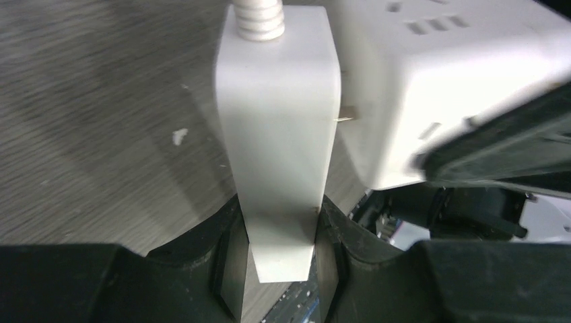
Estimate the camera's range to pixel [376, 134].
around 94 millimetres

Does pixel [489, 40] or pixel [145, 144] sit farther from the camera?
pixel [145, 144]

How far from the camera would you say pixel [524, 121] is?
around 84 millimetres

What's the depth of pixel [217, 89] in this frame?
around 71 millimetres

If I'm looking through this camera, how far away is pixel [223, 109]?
around 74 millimetres

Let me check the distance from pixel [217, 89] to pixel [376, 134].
around 52 millimetres

